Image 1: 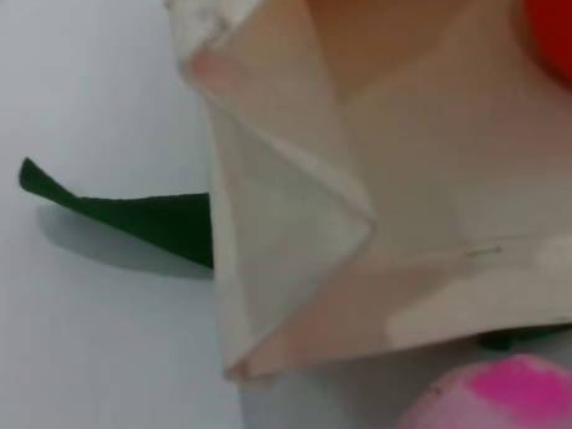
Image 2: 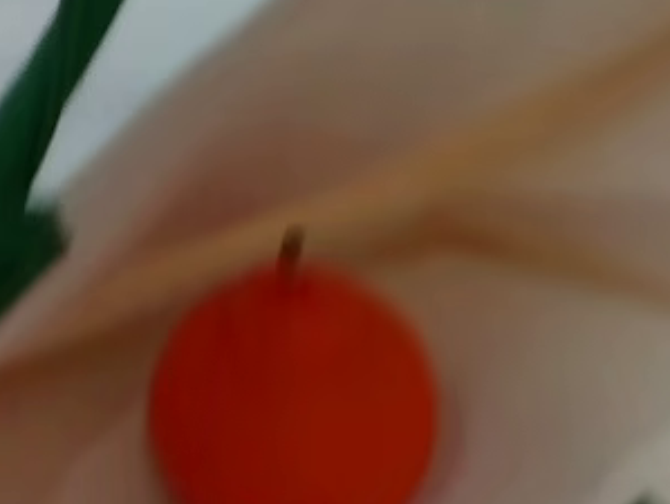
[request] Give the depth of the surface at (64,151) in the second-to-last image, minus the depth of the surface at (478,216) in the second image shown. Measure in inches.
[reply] -5.4 inches
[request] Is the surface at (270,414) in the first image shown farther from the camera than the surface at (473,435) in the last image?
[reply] no
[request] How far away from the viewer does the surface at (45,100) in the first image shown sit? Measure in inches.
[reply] 13.0 inches
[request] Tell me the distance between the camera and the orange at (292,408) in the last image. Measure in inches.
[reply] 14.9 inches
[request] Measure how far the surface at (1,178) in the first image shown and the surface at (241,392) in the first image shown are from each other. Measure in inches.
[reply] 5.5 inches
